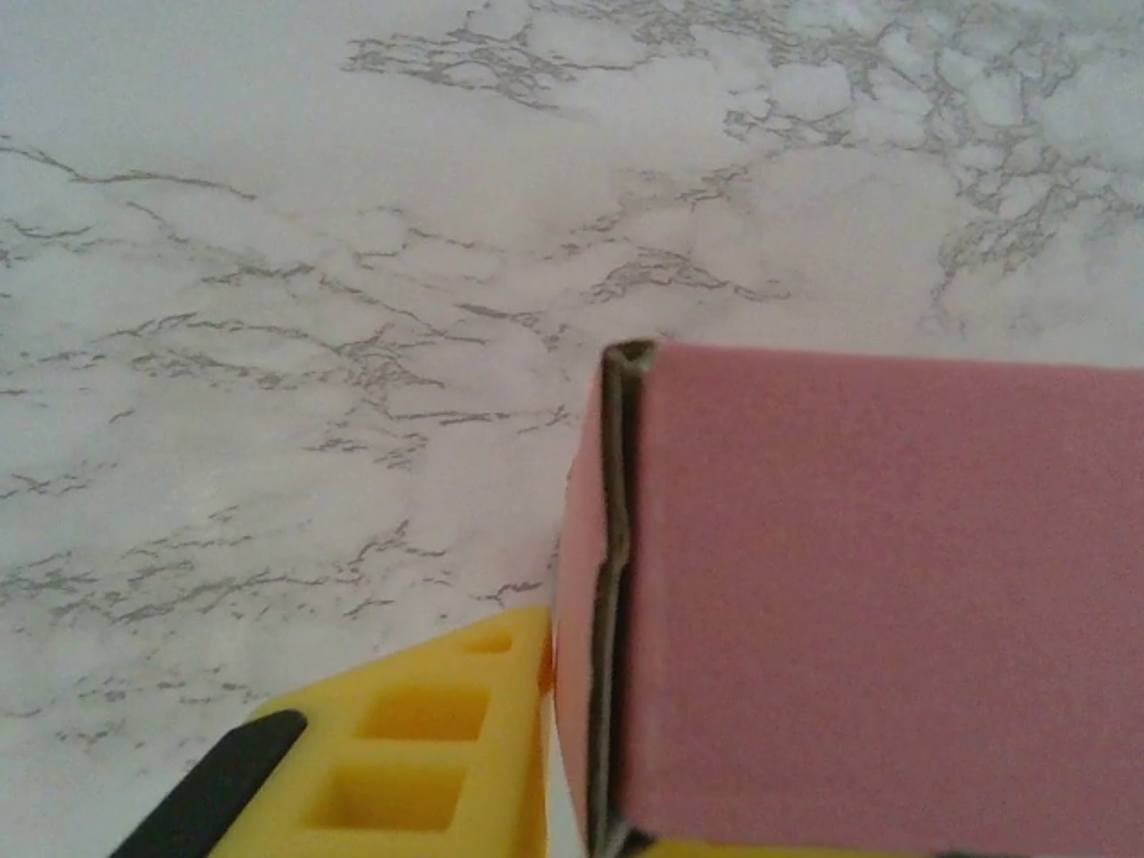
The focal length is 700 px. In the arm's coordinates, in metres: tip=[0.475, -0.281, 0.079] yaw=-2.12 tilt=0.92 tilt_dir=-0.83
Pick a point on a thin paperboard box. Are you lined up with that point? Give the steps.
Thin paperboard box: at (851, 588)
Spot straight below the gripper: (576, 644)
Gap right in the image ≈ 0.005 m
Gap up in the image ≈ 0.002 m
Image right, in the arm's axes = (cos(yaw), sin(yaw)) = (cos(-2.12), sin(-2.12)) = (-0.522, -0.853)
Image up, in the arm's axes = (-sin(yaw), cos(yaw)) = (0.853, -0.522)
Move = gap right * image right + gap up * image up = 0.005 * (-0.522, -0.853) + 0.002 * (0.853, -0.522) = (-0.001, -0.005) m
Goal = tip + move = (0.475, -0.281) + (-0.001, -0.005) = (0.474, -0.286) m
Distance to move = sqrt((-0.001)^2 + (-0.005)^2) = 0.005 m
Lined up (within 0.02 m)? 0.005 < 0.02, so yes
